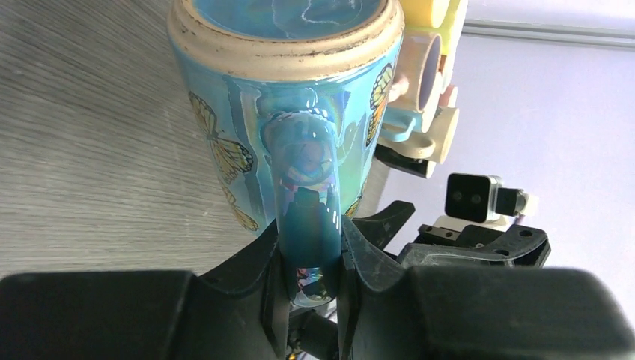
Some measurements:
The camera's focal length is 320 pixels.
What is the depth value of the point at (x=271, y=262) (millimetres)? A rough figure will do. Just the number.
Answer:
90
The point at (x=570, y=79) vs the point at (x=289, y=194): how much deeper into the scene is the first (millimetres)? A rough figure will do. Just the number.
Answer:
650
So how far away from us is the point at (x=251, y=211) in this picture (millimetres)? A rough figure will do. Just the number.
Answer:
147
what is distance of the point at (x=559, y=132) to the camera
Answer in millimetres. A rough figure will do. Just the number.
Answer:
732
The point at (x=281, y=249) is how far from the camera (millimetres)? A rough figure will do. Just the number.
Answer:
106
